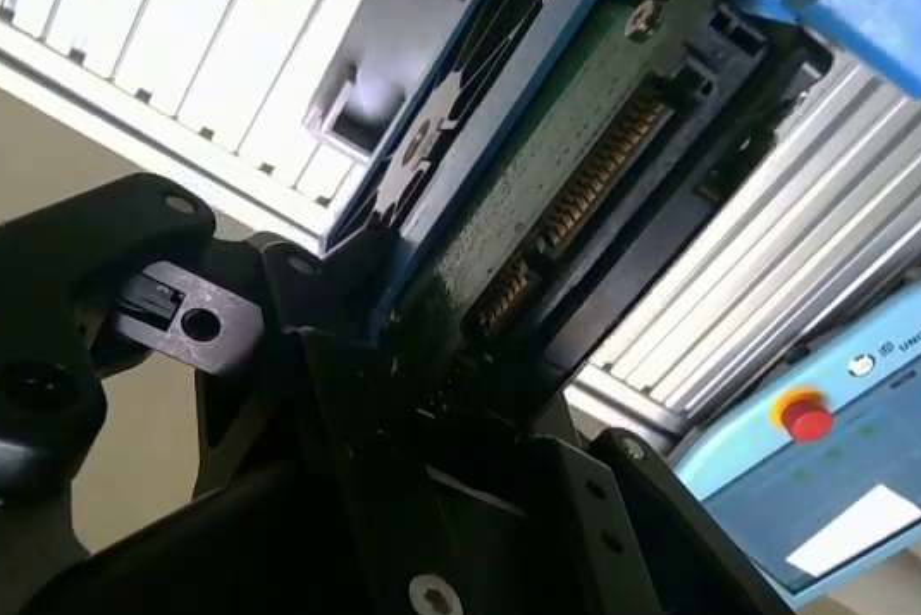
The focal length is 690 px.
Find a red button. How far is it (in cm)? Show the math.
Position in the image: (806, 416)
Endpoints: (791, 435), (821, 404)
Size in the image = sqrt((821 - 791)**2 + (435 - 404)**2) = 43 px
Real size ~ 2.7 cm
Distance = focal length * real size / size in the image = 690 * 2.7 / 43 = 43.3 cm
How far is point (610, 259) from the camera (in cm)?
10.0
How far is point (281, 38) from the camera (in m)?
0.378
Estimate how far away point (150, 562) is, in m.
0.065
